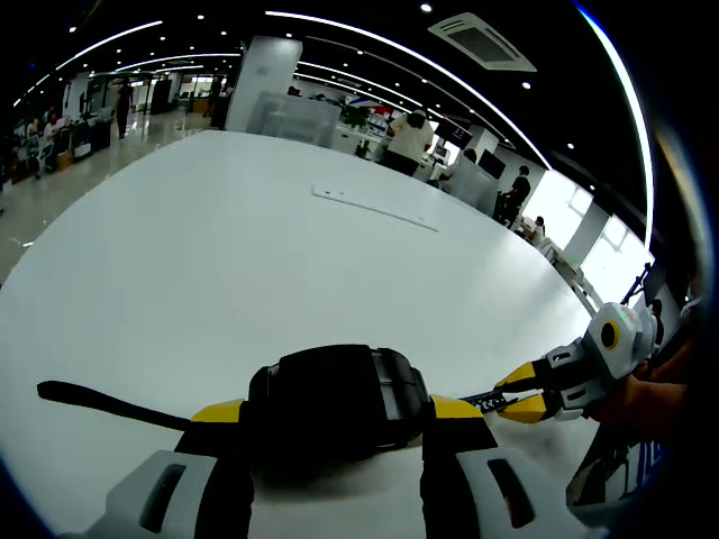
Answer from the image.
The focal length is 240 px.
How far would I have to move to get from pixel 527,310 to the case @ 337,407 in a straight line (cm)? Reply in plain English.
Around 51.9 centimeters.

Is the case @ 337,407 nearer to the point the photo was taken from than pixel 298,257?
Yep.

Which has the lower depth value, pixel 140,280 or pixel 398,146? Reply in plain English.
Pixel 140,280 sits closer.

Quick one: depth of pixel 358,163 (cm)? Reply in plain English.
Roughly 80.4 centimeters from the viewpoint.

